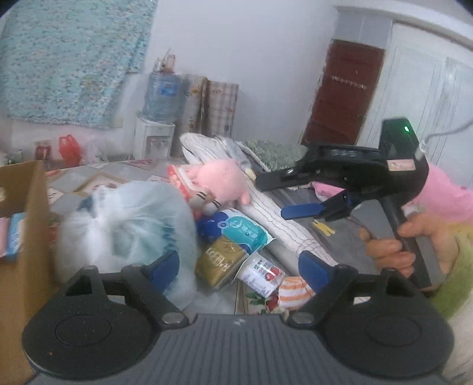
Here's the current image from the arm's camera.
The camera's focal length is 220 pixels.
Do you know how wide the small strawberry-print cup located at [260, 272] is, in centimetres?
6.7 centimetres
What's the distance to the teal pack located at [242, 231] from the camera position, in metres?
0.378 metres
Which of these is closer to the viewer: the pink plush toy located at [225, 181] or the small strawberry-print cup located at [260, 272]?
the small strawberry-print cup
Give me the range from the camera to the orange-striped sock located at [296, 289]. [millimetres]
300 millimetres
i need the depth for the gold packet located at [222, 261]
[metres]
0.329 metres
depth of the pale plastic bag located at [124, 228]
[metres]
0.231 metres
